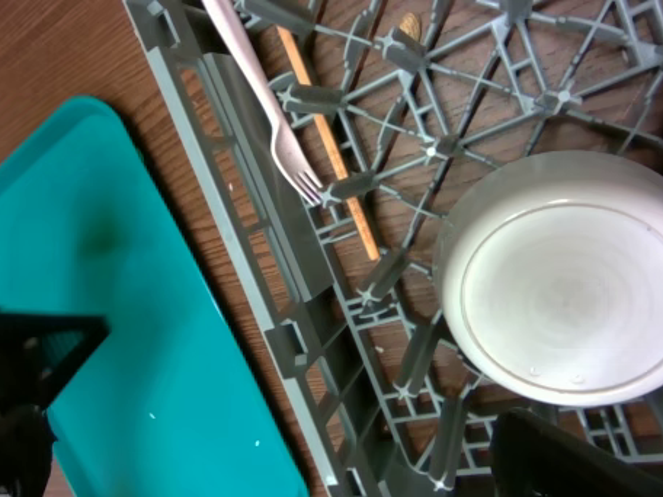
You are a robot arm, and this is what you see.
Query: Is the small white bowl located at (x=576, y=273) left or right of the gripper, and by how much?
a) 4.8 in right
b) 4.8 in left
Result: a
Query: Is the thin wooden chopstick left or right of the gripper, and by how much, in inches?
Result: 0.6 in right.
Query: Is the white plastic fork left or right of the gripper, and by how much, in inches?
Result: 0.4 in right.
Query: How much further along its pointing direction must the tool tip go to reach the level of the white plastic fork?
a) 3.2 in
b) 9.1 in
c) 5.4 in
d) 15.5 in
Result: b
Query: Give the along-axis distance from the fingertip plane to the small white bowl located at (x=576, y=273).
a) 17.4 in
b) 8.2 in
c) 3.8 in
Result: c
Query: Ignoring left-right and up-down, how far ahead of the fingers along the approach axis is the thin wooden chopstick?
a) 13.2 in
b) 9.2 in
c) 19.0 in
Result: b
